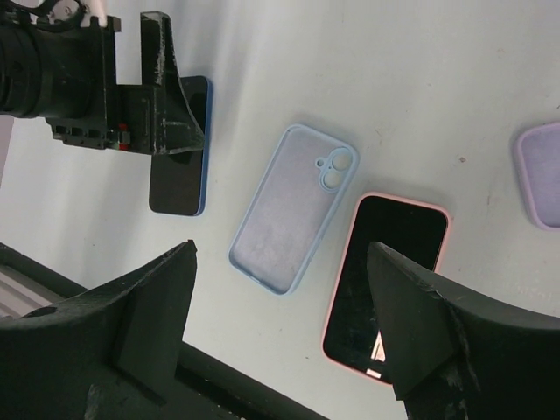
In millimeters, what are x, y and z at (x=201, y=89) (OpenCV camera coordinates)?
(-86, -129, 358)

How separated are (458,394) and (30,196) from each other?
0.567 metres

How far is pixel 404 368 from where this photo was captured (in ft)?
0.346

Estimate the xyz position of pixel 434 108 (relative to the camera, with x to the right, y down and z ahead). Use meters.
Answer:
(0.123, -0.085, 0.278)

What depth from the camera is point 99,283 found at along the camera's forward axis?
0.418m

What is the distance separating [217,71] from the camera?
361mm

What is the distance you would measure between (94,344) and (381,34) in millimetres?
317

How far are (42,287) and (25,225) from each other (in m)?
0.091

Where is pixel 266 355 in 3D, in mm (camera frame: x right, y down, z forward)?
(-17, 138, 329)

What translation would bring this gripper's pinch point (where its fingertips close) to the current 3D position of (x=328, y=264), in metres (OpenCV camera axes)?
(0.041, 0.030, 0.159)

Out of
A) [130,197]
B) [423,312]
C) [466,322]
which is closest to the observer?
[466,322]

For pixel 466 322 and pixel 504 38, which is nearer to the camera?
pixel 466 322

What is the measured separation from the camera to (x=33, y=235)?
1.542 ft

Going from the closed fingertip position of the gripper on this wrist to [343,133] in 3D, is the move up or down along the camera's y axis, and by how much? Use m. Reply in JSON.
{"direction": "up", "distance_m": 0.088}

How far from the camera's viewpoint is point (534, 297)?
0.248 meters

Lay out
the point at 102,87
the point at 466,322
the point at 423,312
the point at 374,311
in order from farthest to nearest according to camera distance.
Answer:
the point at 374,311 > the point at 102,87 > the point at 423,312 > the point at 466,322

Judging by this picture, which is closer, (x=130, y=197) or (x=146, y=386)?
(x=146, y=386)

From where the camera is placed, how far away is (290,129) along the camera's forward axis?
0.324 meters

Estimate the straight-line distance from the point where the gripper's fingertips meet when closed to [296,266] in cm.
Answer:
17.4

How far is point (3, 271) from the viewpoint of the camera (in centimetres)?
49.8

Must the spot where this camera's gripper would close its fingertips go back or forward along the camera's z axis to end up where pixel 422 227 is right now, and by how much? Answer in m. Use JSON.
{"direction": "forward", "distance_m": 0.119}

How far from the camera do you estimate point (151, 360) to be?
101mm

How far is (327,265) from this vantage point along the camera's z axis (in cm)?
30.9

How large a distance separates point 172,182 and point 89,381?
31.8 centimetres

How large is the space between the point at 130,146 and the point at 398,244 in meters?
0.226

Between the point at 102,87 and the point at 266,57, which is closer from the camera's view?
the point at 102,87

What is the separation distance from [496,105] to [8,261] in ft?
2.126
